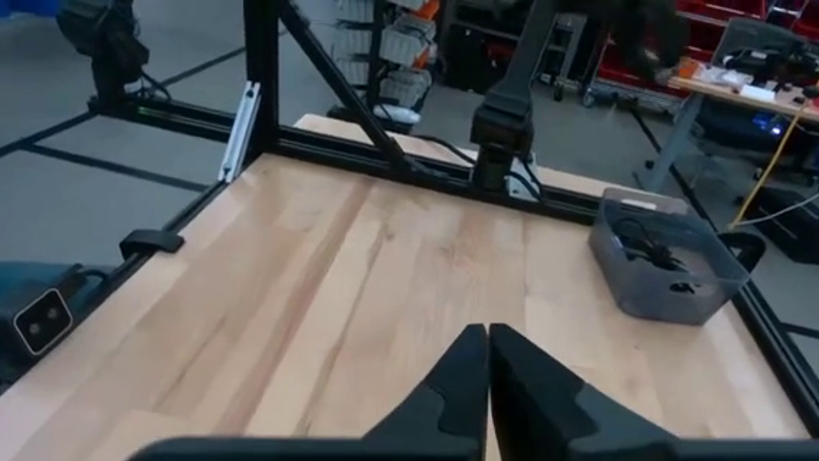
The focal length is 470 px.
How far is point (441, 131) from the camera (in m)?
2.867
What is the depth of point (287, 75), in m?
3.058
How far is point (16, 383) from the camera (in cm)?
35.6
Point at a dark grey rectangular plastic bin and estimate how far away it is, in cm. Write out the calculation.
Pixel: (649, 216)
Edges: (601, 203), (711, 314)
Size in pixels = sqrt((711 - 601)^2 + (314 - 203)^2) = 156 px
Actual size: about 20.5 cm
Depth = focal length * actual size / size in pixels = 470 * 20.5 / 156 = 61.8 cm
